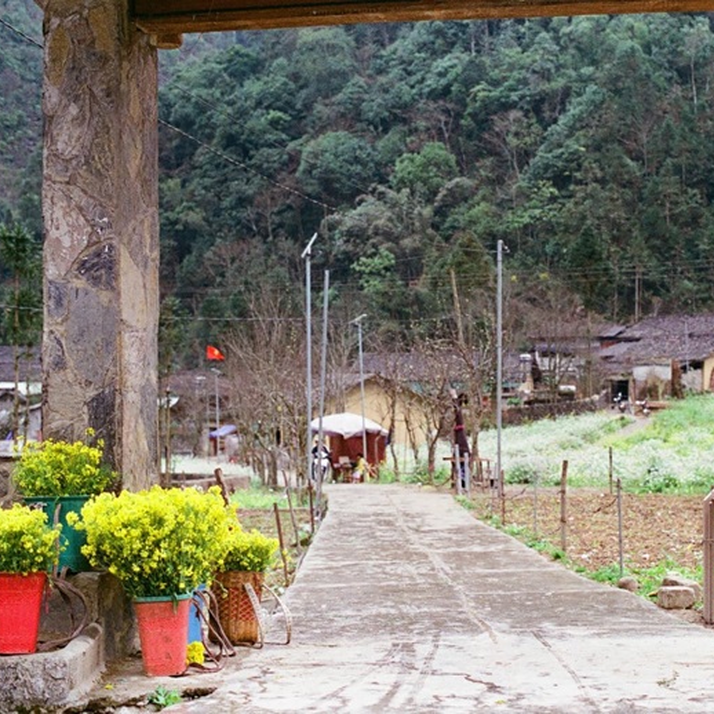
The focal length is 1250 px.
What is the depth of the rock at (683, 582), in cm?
1093.0
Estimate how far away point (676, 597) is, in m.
10.51
